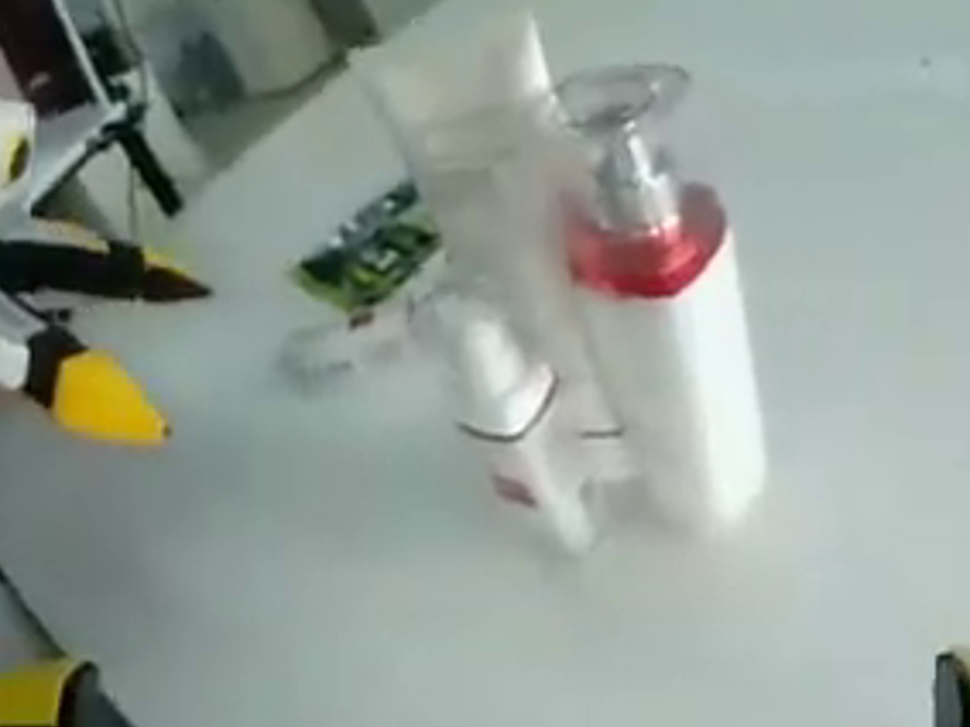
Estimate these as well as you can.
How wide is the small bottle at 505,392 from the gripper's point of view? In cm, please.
2.7cm
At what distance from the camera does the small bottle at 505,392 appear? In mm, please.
209mm
